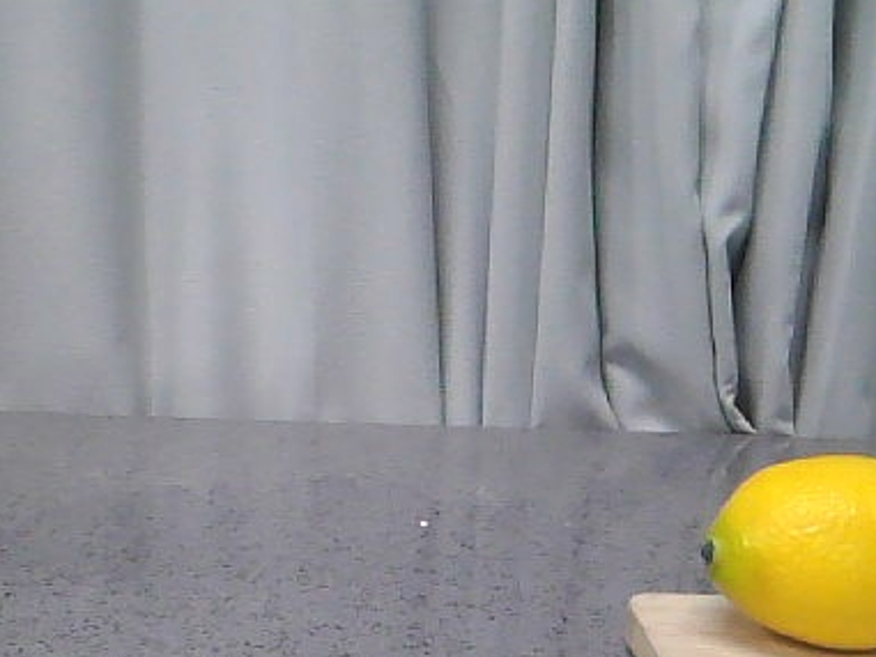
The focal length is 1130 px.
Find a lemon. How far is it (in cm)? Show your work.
Location: (844, 552)
Edge pixels: (840, 455), (840, 648)
Span in the image = 648 - 455 = 193 px
Real span ≈ 6.4 cm
Depth = focal length · real span / span in the image = 1130 · 6.4 / 193 = 37.5 cm
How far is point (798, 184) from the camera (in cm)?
70.3
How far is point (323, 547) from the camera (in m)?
0.524
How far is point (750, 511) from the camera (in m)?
0.374
